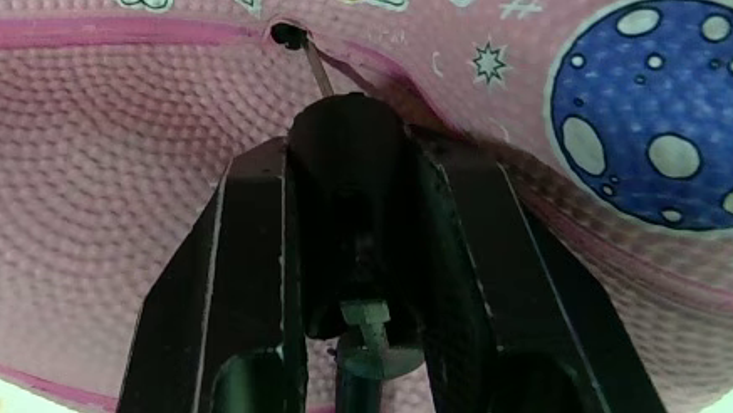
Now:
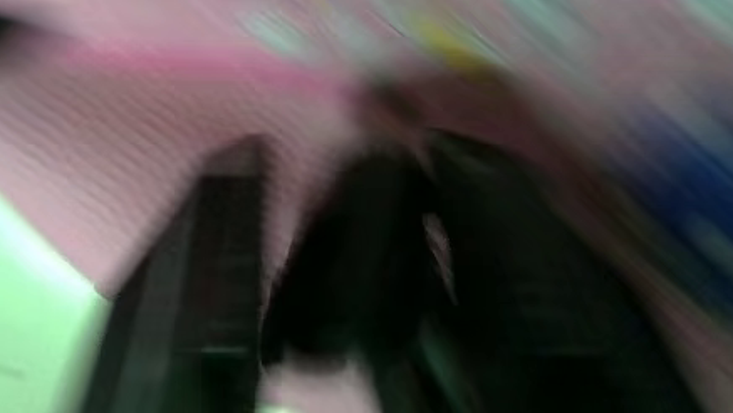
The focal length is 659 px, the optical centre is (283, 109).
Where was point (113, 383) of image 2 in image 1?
on the gripper
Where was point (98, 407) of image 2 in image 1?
on the gripper
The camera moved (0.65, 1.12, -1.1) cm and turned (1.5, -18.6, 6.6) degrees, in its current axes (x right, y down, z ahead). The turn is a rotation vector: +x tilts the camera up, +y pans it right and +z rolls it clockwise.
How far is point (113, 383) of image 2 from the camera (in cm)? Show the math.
In image 1: it moves with the camera, so can't triangulate
Depth ≈ 6.1 cm
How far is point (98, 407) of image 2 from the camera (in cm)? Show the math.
In image 1: it moves with the camera, so can't triangulate
Depth ≈ 6.0 cm
